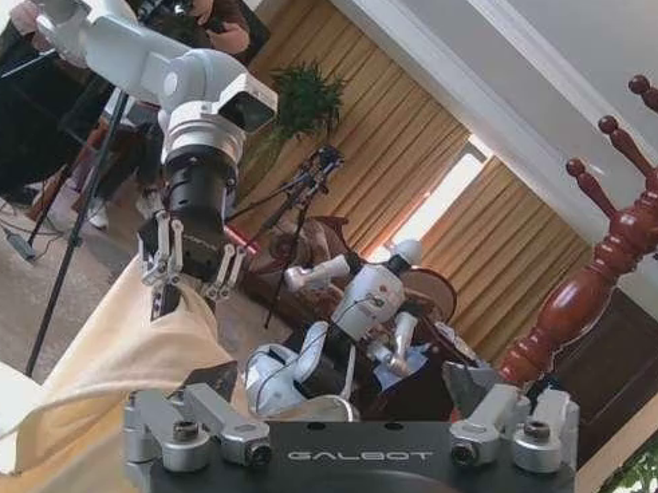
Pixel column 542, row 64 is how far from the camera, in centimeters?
339.4 centimeters
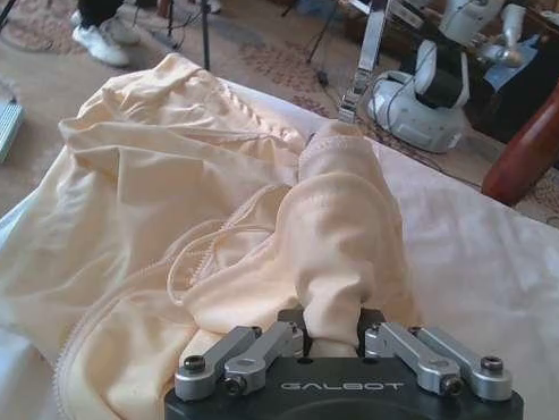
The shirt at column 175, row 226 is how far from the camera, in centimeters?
43.4 centimeters
